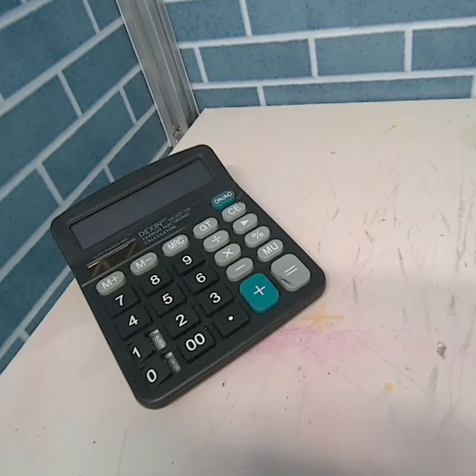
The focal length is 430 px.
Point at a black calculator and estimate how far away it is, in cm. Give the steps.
Position in the image: (194, 274)
Endpoints: (97, 320), (262, 208)
Span in the image = sqrt((262 - 97)^2 + (320 - 208)^2) = 199 px
Real span ≈ 11.8 cm
Distance = focal length * real span / span in the image = 430 * 11.8 / 199 = 25.5 cm
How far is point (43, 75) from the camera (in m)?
0.34
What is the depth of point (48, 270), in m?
0.35
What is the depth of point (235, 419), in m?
0.21
